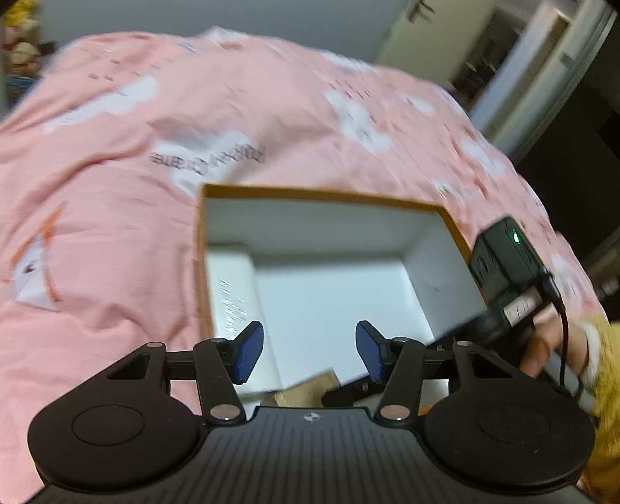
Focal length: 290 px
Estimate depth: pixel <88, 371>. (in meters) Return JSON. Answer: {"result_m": 0.157}
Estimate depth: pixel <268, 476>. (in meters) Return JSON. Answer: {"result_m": 0.042}
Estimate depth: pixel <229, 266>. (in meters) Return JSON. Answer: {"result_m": 0.302}
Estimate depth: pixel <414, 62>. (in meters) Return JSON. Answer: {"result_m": 1.776}
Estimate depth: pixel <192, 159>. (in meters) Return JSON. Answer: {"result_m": 0.386}
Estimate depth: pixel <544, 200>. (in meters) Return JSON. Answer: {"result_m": 1.477}
